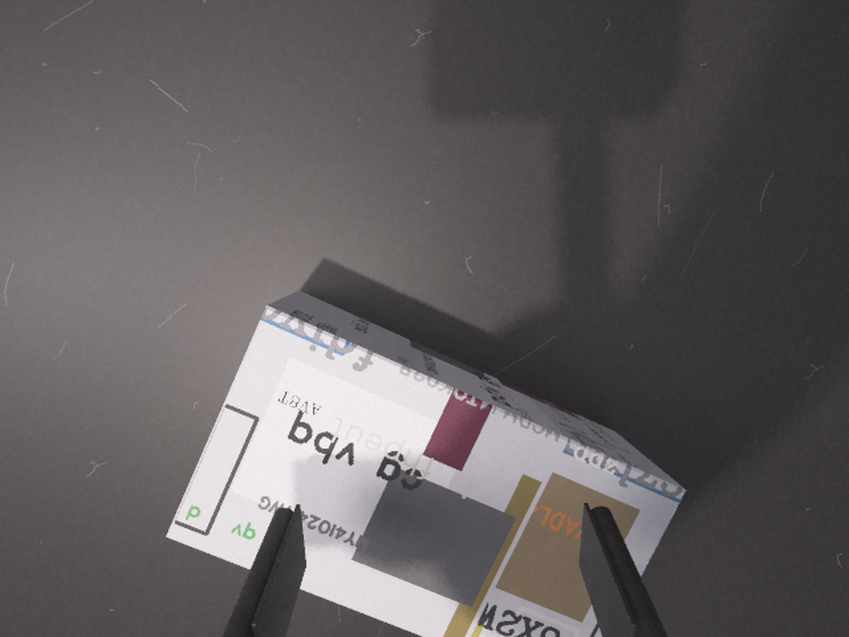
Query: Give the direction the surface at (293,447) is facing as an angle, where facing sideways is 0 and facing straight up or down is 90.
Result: approx. 90 deg
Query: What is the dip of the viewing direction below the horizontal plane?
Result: approx. 82 deg
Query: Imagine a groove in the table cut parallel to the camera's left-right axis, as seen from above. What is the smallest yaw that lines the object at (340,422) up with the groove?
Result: approx. 25 deg
